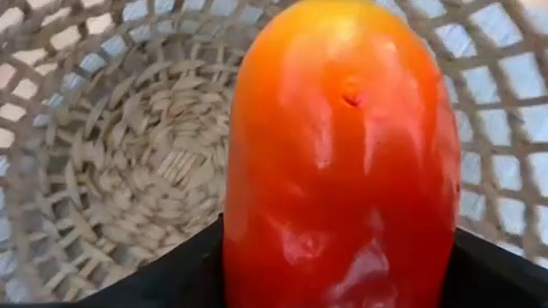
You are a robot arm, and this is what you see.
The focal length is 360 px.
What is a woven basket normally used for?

Holding or carrying things

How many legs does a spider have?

A spider has eight legs.

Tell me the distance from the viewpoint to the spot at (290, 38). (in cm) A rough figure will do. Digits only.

7

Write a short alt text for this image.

Close-up of a glossy red-orange item above a woven basket.

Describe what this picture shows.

A shiny red-orange object that looks like a fruit or vegetable is seen close up in front of a woven basket with an open lattice side.

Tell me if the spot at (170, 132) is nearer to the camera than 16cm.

No

